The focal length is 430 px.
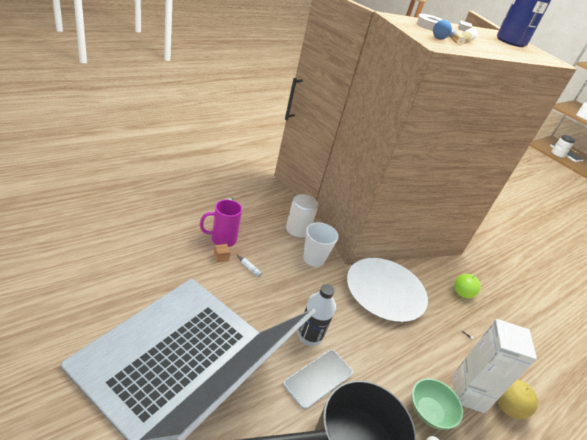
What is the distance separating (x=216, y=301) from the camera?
3.330ft

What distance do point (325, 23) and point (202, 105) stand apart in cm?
80.1

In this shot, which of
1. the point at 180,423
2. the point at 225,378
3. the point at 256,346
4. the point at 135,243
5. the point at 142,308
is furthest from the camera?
the point at 135,243

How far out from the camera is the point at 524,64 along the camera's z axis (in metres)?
0.95

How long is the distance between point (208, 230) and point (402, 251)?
1.829 ft

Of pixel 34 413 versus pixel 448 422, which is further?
pixel 448 422

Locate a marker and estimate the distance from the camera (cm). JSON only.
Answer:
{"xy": [250, 266], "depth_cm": 112.3}

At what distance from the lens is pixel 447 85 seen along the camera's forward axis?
92.4 centimetres

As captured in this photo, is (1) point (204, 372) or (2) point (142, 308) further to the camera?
(2) point (142, 308)

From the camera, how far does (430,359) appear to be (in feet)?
3.38

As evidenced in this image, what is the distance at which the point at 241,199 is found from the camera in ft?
4.47

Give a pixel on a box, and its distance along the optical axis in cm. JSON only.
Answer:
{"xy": [493, 365], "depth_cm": 85.6}

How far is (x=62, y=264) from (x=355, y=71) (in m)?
0.86

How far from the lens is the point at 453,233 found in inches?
50.64

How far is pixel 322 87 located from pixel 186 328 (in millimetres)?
738

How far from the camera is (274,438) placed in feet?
2.30

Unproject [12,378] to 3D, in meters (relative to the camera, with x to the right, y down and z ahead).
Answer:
(-0.517, 0.290, 0.798)

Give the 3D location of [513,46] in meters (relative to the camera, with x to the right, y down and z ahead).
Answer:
(0.535, -0.423, 1.058)

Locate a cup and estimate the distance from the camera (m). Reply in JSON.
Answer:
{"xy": [316, 249], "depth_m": 1.143}

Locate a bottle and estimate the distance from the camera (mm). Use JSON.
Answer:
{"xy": [321, 318], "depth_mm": 928}

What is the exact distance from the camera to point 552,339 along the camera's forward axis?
1.17 metres
